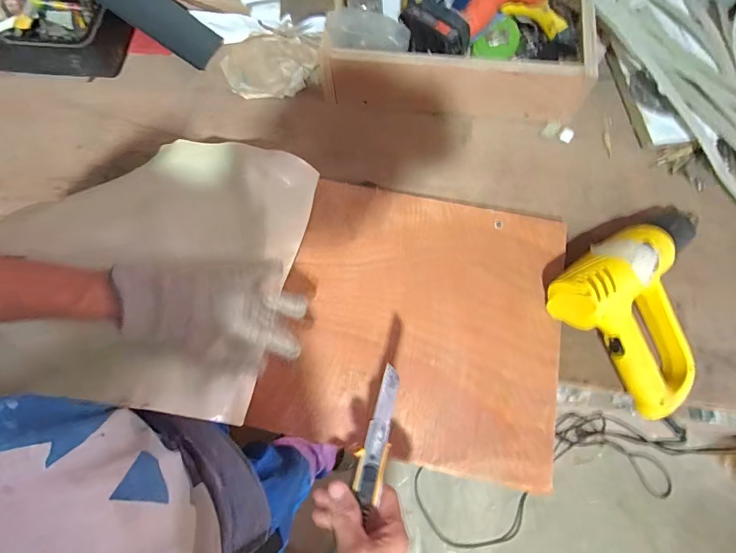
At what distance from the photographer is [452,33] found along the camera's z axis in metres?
0.54

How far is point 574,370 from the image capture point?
1.641 ft

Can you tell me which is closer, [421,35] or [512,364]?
[512,364]

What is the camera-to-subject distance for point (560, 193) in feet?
1.90

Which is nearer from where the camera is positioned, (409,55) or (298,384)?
(298,384)

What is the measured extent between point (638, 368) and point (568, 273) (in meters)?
0.14

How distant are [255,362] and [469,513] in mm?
1000

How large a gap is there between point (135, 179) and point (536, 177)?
57.0cm

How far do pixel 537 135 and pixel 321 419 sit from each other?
1.758 ft

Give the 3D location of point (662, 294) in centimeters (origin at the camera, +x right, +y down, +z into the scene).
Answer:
(37.1, 2.2, 48.3)

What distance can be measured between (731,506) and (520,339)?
1136 millimetres

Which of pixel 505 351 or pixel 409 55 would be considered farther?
pixel 409 55

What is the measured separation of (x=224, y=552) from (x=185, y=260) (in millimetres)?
337

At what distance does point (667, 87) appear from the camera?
0.59m

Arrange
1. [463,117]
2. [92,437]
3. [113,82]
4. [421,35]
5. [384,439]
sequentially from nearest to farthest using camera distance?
[92,437]
[384,439]
[421,35]
[463,117]
[113,82]

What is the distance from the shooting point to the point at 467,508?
111.2 centimetres

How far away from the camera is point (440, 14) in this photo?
1.850 ft

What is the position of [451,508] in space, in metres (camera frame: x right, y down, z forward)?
(0.243, 0.675, 1.118)

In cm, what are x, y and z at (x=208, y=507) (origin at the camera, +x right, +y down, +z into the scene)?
(-17.5, 25.3, 42.1)

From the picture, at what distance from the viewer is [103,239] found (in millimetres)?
462

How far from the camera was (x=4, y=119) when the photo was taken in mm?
675

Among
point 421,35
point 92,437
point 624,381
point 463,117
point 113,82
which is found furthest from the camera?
point 113,82

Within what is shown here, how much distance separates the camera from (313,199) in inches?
22.34
